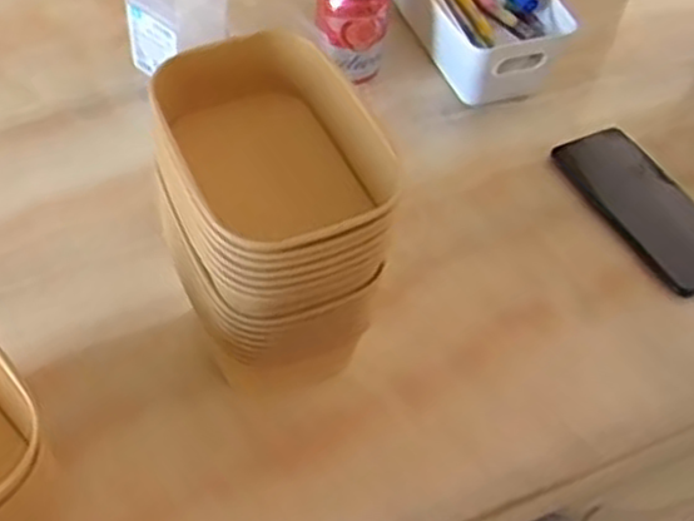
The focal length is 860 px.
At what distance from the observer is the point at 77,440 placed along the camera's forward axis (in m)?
0.573

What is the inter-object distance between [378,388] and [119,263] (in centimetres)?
21.6

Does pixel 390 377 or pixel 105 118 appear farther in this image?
pixel 105 118

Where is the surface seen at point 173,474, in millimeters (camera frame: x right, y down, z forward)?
(-115, 137, 569)

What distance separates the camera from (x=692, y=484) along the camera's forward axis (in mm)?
903

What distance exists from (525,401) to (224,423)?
0.207m

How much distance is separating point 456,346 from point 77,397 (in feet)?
0.896

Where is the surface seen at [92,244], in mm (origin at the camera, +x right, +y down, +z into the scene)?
(-204, -12, 665)

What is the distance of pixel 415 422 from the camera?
2.007 ft

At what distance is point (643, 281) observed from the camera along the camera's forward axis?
0.698 meters

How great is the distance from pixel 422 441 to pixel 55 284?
0.950 ft

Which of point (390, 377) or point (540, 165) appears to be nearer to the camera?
point (390, 377)

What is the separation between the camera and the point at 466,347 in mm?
654

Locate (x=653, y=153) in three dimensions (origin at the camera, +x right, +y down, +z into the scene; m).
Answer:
(0.259, -0.097, 0.785)

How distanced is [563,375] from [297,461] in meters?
0.200

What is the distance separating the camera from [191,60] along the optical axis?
526mm

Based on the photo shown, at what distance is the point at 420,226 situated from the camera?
0.706 m

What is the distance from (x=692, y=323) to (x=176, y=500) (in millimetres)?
394

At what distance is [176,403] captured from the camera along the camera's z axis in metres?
0.593

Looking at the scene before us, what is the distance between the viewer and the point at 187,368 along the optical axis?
606 mm
